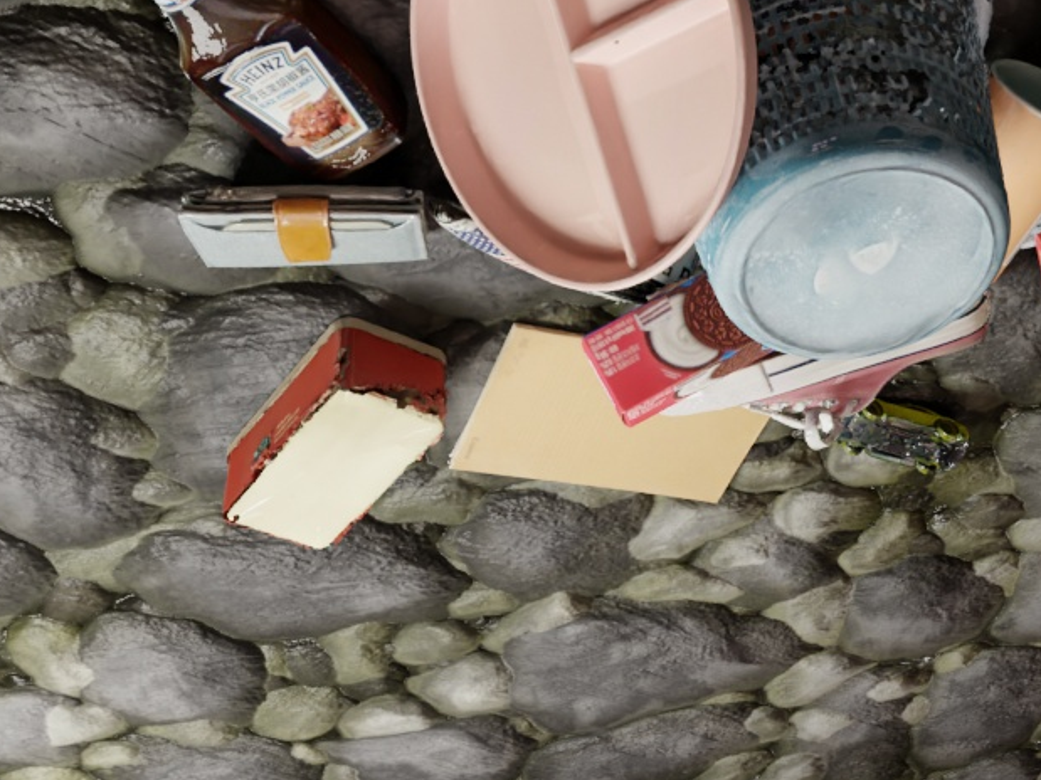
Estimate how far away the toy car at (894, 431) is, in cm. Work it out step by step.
Endpoints: (844, 418), (965, 453)
Real span ≈ 9.4 cm
Span in pixels = √((965 − 844)² + (453 − 418)²) = 126 px
Focal length ≈ 1540 px
Depth = focal length × real span / span in pixels = 1540 × 9.4 / 126 = 114.9 cm
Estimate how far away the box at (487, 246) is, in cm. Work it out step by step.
Endpoints: (430, 213), (695, 274)
Real span ≈ 16.5 cm
Span in pixels = √((695 − 430)² + (274 − 213)²) = 272 px
Depth = focal length × real span / span in pixels = 1540 × 16.5 / 272 = 93.4 cm
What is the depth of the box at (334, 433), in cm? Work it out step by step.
Endpoints: (418, 342), (259, 533)
Real span ≈ 16.5 cm
Span in pixels = √((418 − 259)² + (533 − 342)²) = 249 px
Depth = focal length × real span / span in pixels = 1540 × 16.5 / 249 = 102.0 cm
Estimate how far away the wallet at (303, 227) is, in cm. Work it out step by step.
Endpoints: (180, 226), (430, 226)
Real span ≈ 14.3 cm
Span in pixels = 430 − 180 = 250 px
Depth = focal length × real span / span in pixels = 1540 × 14.3 / 250 = 88.1 cm
